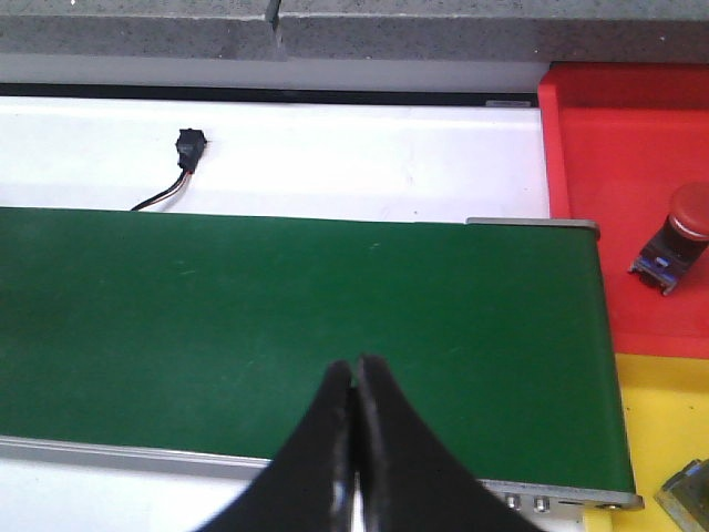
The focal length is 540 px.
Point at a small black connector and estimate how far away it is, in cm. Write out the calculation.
Pixel: (191, 144)
Opposite edges: (176, 146), (201, 153)
Span in pixels = √((201 - 176)² + (153 - 146)²) = 26 px
Physical span ≈ 2.2 cm
Distance = focal length × physical span / span in pixels = 540 × 2.2 / 26 = 45.7 cm
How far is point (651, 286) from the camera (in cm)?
37.0
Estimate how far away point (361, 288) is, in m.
0.318
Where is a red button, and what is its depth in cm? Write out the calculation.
Pixel: (690, 198)
Opposite edges: (689, 183), (689, 238)
Span in pixels = 238 - 183 = 55 px
Physical span ≈ 3.4 cm
Distance = focal length × physical span / span in pixels = 540 × 3.4 / 55 = 33.4 cm
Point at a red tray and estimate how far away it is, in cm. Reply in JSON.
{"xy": [626, 126], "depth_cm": 44.8}
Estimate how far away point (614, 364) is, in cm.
28.7
